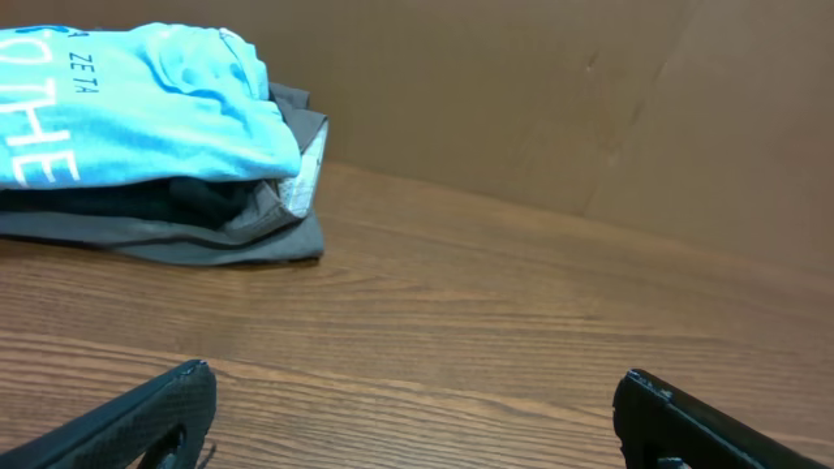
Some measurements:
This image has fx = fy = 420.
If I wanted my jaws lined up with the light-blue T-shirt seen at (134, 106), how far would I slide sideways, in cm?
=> 21.0cm to the left
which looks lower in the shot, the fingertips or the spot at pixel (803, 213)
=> the fingertips
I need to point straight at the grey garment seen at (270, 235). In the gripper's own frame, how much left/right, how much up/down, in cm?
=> 12.7cm to the left, 8.7cm down
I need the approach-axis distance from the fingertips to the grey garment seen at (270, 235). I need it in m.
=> 0.254m
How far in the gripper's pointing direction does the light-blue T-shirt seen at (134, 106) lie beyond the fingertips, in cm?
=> 24.9cm
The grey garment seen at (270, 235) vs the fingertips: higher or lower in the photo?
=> higher
